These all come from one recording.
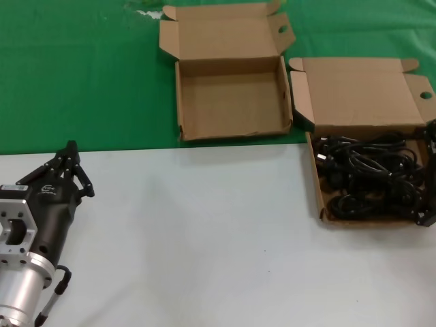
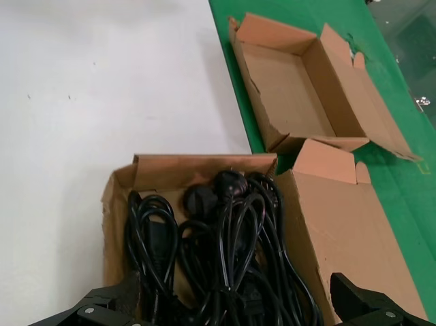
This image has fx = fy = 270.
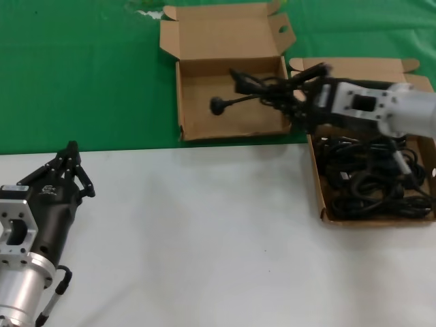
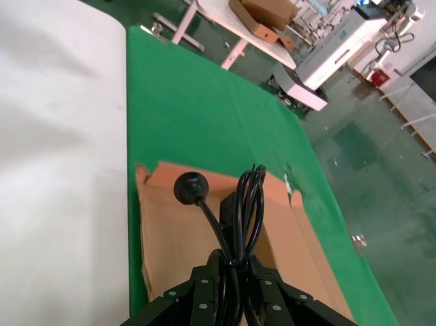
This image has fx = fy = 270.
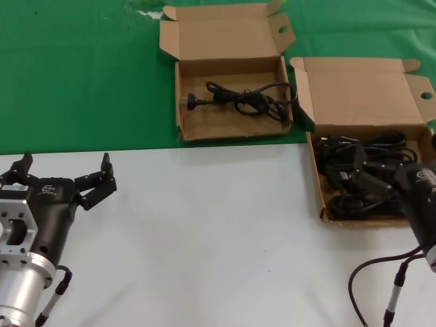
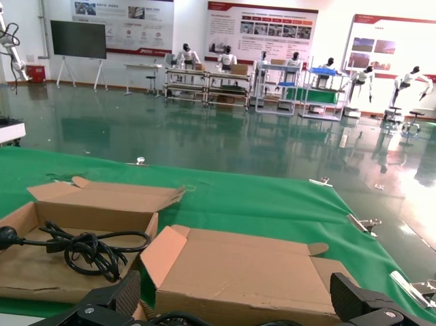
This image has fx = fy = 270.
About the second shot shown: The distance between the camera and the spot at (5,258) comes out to 22.3 cm.
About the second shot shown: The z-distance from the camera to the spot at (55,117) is 29.6 cm.
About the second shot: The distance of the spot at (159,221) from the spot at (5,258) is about 13.1 cm.
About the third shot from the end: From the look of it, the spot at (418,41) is 561.2 cm from the camera.
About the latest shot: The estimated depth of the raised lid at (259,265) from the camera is 42.4 cm.
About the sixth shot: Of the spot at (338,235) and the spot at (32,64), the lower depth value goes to the spot at (338,235).
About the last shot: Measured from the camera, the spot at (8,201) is 58.0 cm away.
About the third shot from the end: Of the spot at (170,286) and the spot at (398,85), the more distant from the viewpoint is the spot at (398,85).
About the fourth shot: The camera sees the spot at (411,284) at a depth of 249.1 cm.
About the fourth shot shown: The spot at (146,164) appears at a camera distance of 42.5 cm.
